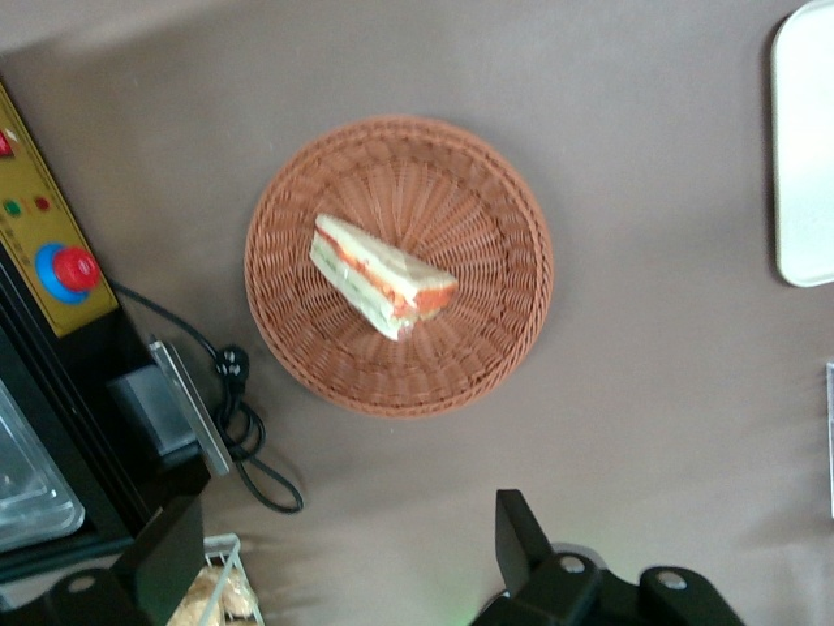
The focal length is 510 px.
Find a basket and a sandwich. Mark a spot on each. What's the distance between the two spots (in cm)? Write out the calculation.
Basket: at (415, 181), depth ≈ 49.3 cm
Sandwich: at (388, 286), depth ≈ 45.1 cm
Gap across the image ≈ 10.7 cm
Depth gap = 49.3 − 45.1 = 4.2 cm
Total distance = √(gap across the image² + depth gap²) = √(10.7² + 4.2²) = 11.5 cm
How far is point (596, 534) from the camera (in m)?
0.627
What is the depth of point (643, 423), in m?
0.582
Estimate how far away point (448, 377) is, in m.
0.532
